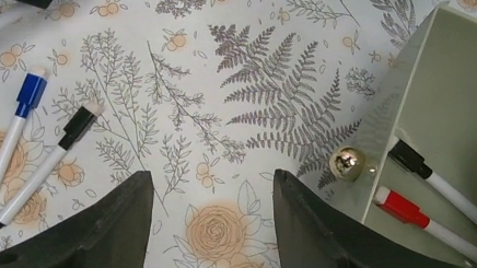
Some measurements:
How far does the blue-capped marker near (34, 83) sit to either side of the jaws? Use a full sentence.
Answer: The sideways correction needed to align the end effector with the blue-capped marker near (34, 83) is 135 mm left.
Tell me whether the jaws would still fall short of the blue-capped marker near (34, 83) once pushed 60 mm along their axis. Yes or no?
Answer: Yes
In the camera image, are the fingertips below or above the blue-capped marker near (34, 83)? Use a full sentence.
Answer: In the camera image, the fingertips are below the blue-capped marker near (34, 83).
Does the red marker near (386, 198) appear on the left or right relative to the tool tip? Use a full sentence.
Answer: In the photo, the red marker near (386, 198) is found to the right of the gripper.
